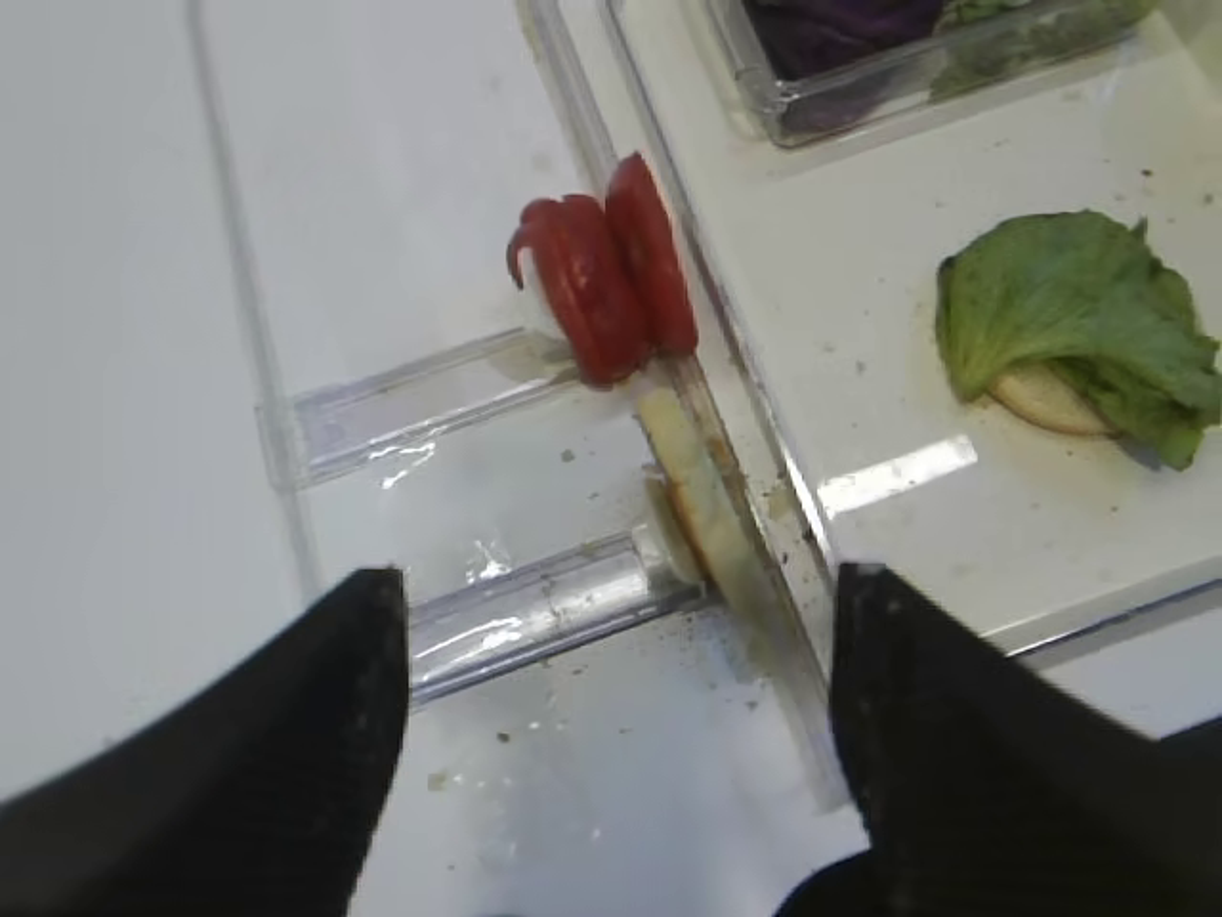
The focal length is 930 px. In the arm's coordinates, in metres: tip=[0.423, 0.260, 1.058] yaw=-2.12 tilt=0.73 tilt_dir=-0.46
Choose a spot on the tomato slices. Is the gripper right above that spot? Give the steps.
Tomato slices: pixel (600, 277)
Spot straight below the gripper: (665, 715)
Offset right in the image ≈ -0.019 m
Offset up in the image ≈ 0.155 m
Image right, in the arm's axes = (cos(yaw), sin(yaw)) = (cos(-2.12), sin(-2.12)) = (-0.522, -0.853)
Image up, in the arm's axes = (-sin(yaw), cos(yaw)) = (0.853, -0.522)
Move = offset right * image right + offset up * image up = -0.019 * (-0.522, -0.853) + 0.155 * (0.853, -0.522) = (0.142, -0.065) m
New position = tip + move = (0.423, 0.260) + (0.142, -0.065) = (0.565, 0.195) m
Distance to move = sqrt(0.142^2 + (-0.065)^2) = 0.156 m
Lined up (within 0.02 m)? 0.156 >= 0.02, so no
